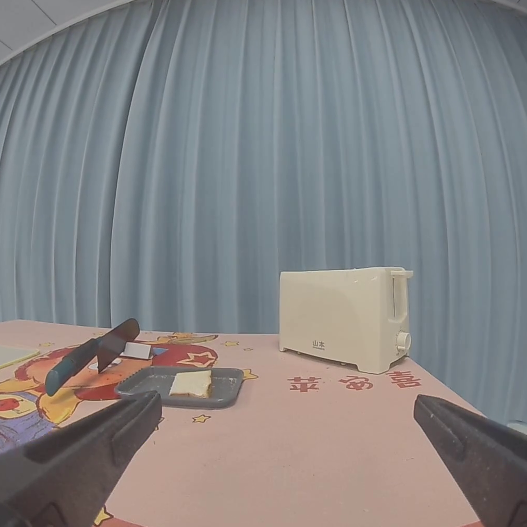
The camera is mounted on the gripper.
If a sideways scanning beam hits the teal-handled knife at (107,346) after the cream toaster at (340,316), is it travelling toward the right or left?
Left.
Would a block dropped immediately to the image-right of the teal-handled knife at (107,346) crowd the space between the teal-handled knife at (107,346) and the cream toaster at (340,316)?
Yes.
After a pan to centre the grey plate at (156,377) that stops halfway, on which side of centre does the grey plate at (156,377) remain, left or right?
Left.
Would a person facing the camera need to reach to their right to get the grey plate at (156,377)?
Yes.
